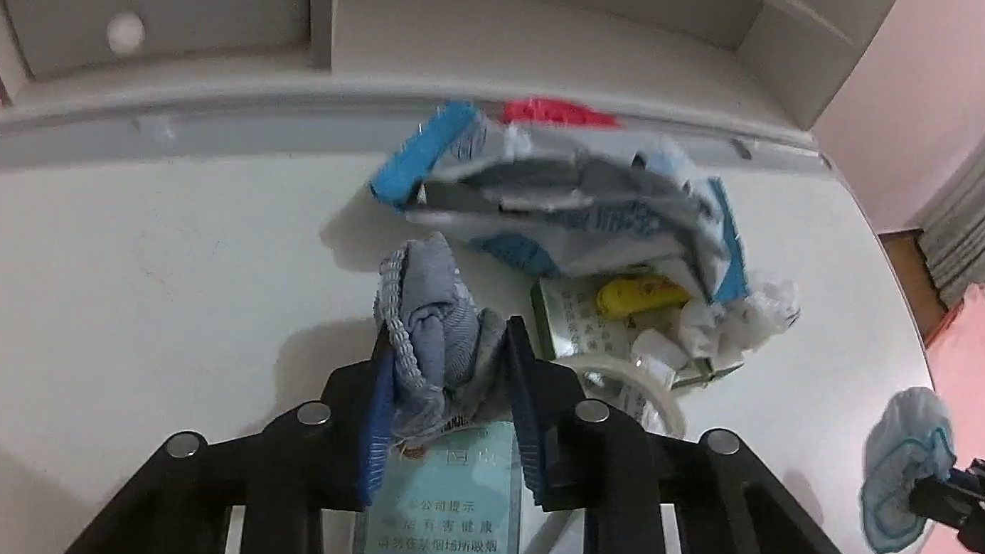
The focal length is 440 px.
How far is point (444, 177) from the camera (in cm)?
15.9
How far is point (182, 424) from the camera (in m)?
0.125
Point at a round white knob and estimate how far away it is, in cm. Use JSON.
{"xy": [124, 32], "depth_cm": 20.1}
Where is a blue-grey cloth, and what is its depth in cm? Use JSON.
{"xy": [444, 343], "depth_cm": 11.4}
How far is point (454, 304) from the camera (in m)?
0.116
